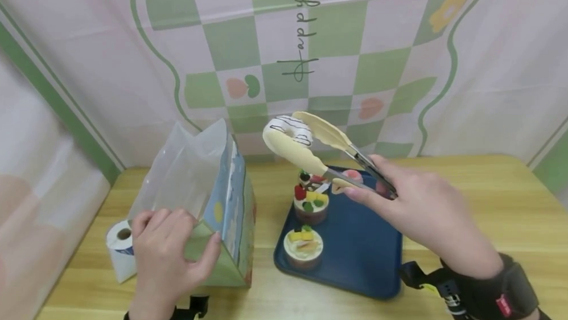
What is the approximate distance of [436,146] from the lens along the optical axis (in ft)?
2.225

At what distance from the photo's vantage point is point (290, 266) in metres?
0.503

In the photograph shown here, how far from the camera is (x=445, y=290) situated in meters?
0.292

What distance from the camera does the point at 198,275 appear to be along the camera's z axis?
11.07 inches

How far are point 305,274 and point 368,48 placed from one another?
44.6cm

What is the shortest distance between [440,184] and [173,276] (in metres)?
0.306

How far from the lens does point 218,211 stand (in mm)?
328

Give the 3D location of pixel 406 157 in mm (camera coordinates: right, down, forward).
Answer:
(295, -5, 702)

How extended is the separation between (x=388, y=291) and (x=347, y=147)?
285 mm

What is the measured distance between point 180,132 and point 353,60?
32.5cm

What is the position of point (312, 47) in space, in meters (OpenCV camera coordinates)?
(0.045, -0.209, 0.478)

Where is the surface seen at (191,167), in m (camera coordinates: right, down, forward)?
(-0.181, 0.017, 0.514)

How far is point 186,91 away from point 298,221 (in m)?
0.374

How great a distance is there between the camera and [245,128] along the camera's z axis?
0.619 m

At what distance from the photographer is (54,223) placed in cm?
45.8

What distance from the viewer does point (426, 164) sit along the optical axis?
68.6 cm

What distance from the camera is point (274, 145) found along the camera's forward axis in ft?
1.170

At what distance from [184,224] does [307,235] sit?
0.258 meters
